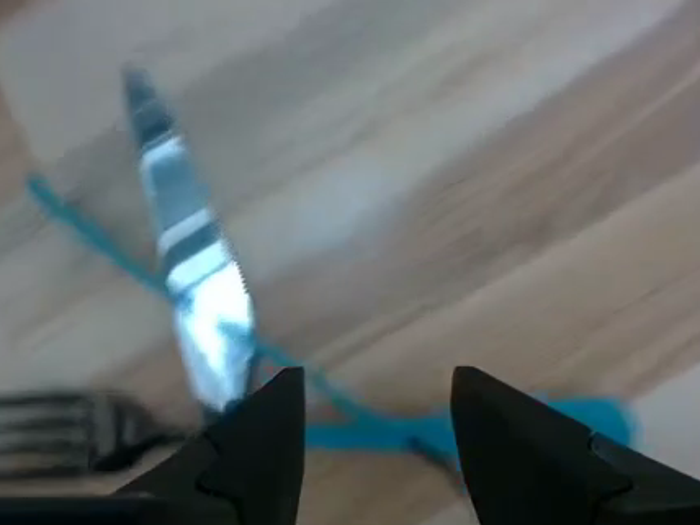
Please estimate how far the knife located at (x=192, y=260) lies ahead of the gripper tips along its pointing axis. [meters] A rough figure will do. 0.04
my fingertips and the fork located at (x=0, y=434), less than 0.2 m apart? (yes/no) Yes.
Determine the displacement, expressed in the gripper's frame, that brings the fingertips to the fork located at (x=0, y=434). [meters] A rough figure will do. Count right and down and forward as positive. (-0.10, 0.03, 0.02)
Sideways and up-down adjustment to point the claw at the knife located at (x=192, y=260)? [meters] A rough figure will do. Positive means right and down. (-0.05, -0.02)
